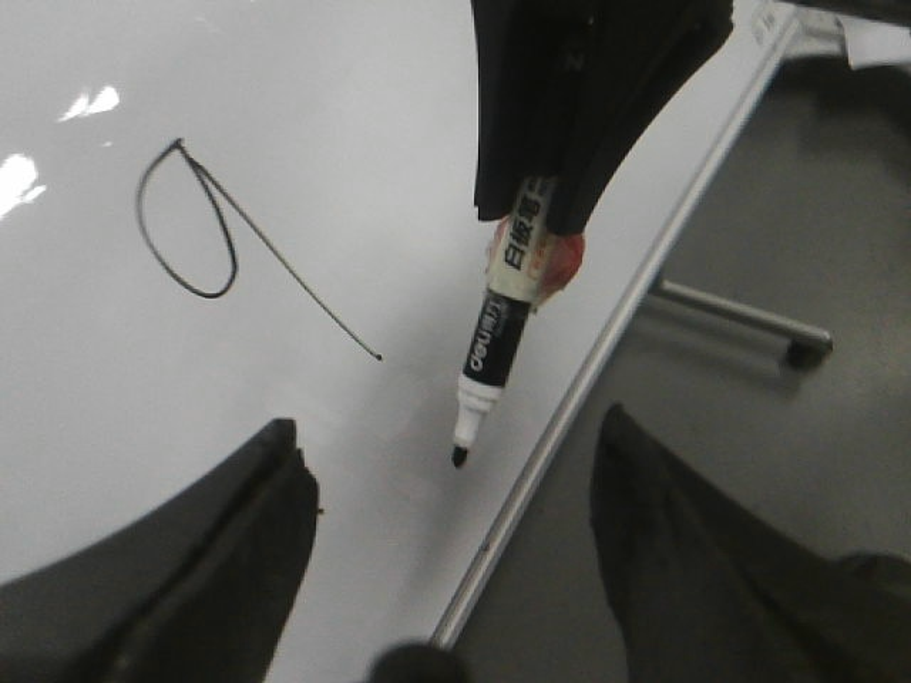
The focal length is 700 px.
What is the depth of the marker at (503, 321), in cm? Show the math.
Real size ≈ 1.4 cm
Endpoints: (479, 314), (523, 328)
Apparent size = √((523 − 479)² + (328 − 314)²) = 46 px
Distance from the camera = focal length × real size ÷ apparent size = 700 × 1.4 ÷ 46 = 21.3 cm
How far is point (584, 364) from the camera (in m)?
0.503
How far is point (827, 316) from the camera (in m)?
1.342
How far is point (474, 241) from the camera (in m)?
0.438
